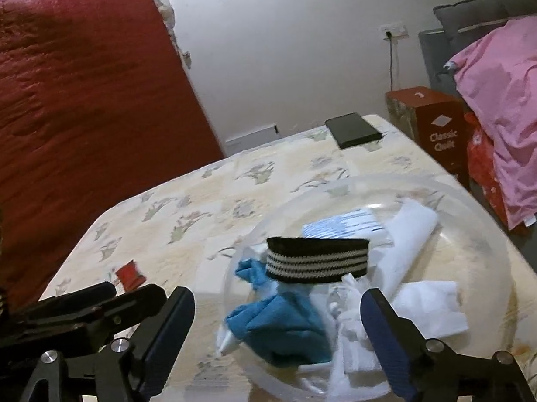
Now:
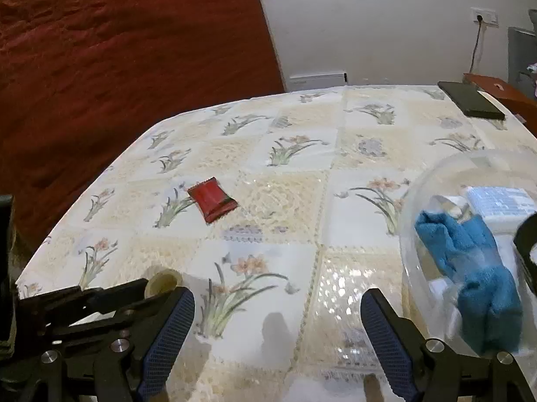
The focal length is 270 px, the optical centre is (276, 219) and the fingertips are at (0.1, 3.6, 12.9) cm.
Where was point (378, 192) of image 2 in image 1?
[238, 249]
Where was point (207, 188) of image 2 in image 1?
[127, 269]
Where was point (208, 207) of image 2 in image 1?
[127, 284]
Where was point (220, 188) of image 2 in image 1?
[136, 267]
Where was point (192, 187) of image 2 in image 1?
[119, 270]
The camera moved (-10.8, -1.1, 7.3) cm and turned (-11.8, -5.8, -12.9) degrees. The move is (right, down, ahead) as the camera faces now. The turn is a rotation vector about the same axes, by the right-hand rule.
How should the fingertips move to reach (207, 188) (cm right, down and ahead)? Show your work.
In image 1: (127, 269)
Lens distortion: too large to triangulate
Depth by eye ~ 29.7 cm
Right of the camera ~ -7.8 cm
Down from the camera ~ -3.5 cm
Offset = (right, down, depth) - fingertips = (-7.8, -3.5, 29.7) - (0.1, 3.6, 12.9) = (-7.9, -7.1, 16.8) cm
Would the fingertips close on that exact spot? no
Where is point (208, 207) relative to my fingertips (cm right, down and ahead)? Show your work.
In image 1: (127, 284)
Lens distortion: too large to triangulate
Depth by eye ~ 27.6 cm
Right of the camera = (x - centre x) * depth / focal length = (208 - 276) * 27.6 / 270 = -7.0 cm
Down from the camera = (y - centre y) * depth / focal length = (207 - 219) * 27.6 / 270 = -1.2 cm
Offset = (right, down, depth) - fingertips = (-7.0, -1.2, 27.6) - (0.1, 3.6, 12.9) = (-7.1, -4.8, 14.7) cm
Would the fingertips close on that exact spot? no
